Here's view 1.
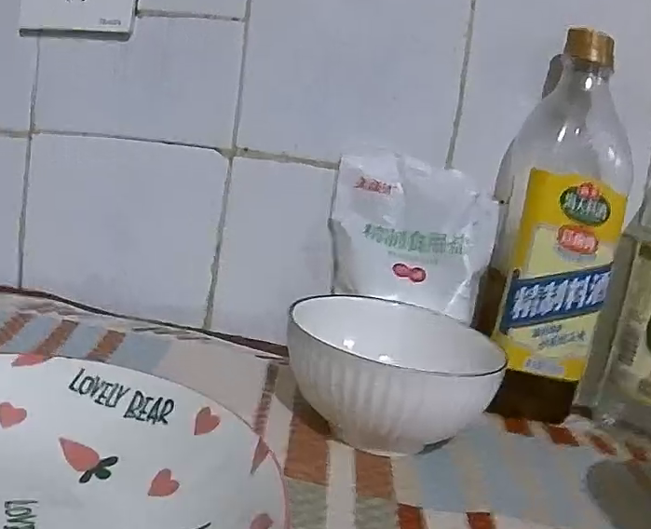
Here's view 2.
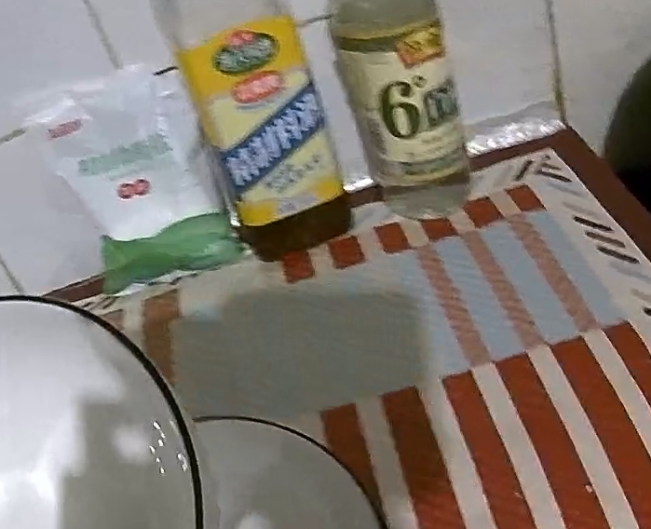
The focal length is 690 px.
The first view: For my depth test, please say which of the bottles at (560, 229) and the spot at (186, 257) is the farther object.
spot at (186, 257)
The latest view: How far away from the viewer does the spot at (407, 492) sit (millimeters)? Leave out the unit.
318
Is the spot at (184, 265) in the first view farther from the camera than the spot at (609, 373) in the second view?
yes
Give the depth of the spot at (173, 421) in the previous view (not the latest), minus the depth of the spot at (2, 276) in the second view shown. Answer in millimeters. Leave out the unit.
-318
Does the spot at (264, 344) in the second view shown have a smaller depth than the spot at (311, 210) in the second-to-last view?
yes
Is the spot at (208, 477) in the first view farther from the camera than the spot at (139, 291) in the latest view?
no
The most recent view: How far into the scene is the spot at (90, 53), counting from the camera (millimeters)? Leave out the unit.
434
